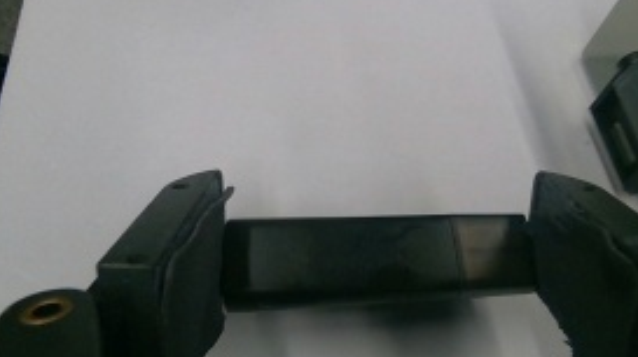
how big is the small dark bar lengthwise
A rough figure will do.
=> About 5 centimetres
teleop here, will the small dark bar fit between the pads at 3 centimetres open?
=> Yep
